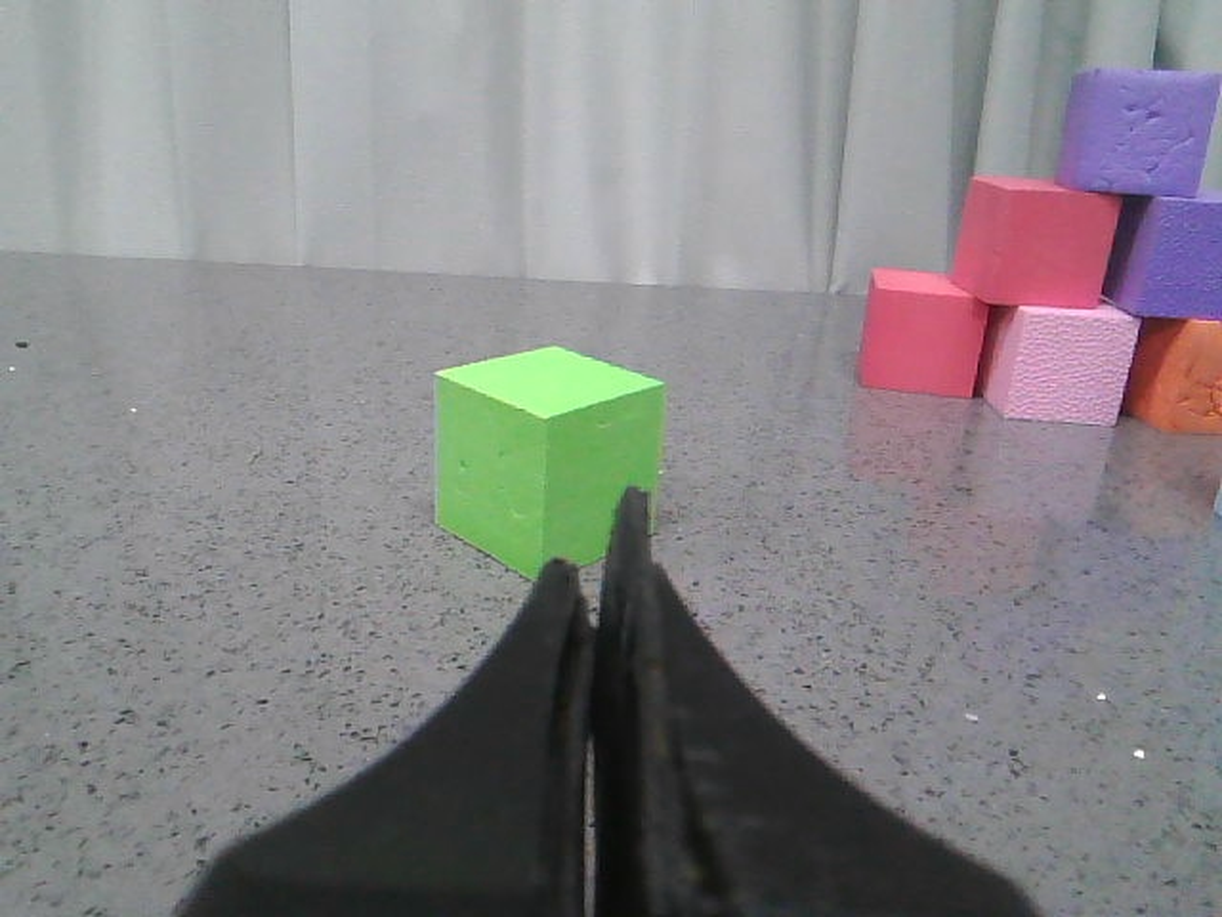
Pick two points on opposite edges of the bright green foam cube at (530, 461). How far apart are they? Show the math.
True size: about 8.2 cm
Edges: (436, 461), (659, 461)
Size in the image = 659 - 436 = 223 px
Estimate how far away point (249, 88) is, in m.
0.73
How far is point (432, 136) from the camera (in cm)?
74.7
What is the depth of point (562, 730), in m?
0.09
